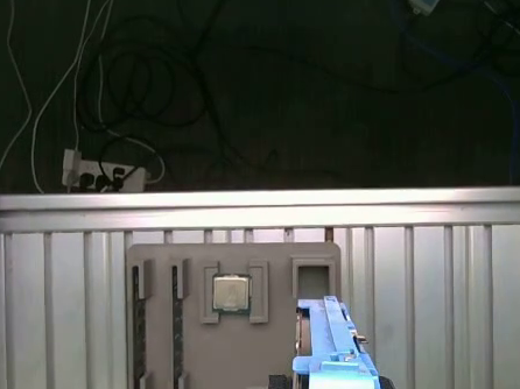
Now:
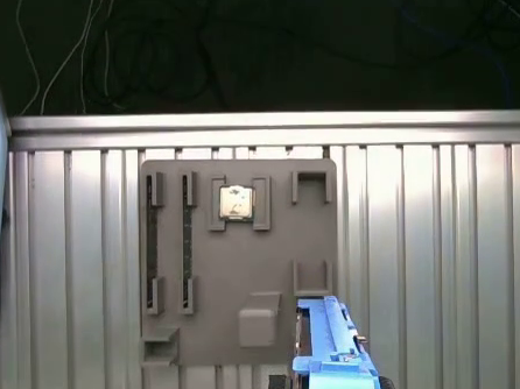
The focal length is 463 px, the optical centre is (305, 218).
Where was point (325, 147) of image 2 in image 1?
[328, 228]
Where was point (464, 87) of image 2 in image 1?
[470, 113]
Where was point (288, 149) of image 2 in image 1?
[288, 231]
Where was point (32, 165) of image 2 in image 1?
[9, 248]
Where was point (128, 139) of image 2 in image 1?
[113, 219]
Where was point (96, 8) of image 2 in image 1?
[89, 31]
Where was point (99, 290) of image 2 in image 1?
[83, 384]
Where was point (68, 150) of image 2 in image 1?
[48, 232]
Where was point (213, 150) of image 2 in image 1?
[206, 233]
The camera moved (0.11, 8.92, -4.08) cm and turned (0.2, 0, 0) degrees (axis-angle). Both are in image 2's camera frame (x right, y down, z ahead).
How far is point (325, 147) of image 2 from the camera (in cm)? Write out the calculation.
In image 1: (328, 228)
Lens distortion: small
Without the rotation = (328, 228) rotated by (-0.2, 0, 0) degrees = (328, 230)
Disparity in y = 230 − 147 = 83 px
Pixels from centre = 230 − 218 = 12 px
Depth = (focal length × move down − pixels from centre × move ahead) / disparity = (463 × 8.92 − 12 × (-4.08)) / 83 = (4129.96 − (-48.96)) / 83 = 4178.92 / 83 = 50.3 cm
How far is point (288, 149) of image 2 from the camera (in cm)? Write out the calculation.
In image 1: (288, 231)
Lens distortion: small
Without the rotation = (288, 231) rotated by (-0.2, 0, 0) degrees = (288, 233)
Disparity in y = 233 − 149 = 84 px
Pixels from centre = 233 − 218 = 15 px
Depth = (focal length × move down − pixels from centre × move ahead) / disparity = (463 × 8.92 − 15 × (-4.08)) / 84 = (4129.96 − (-61.2)) / 84 = 4191.16 / 84 = 49.9 cm
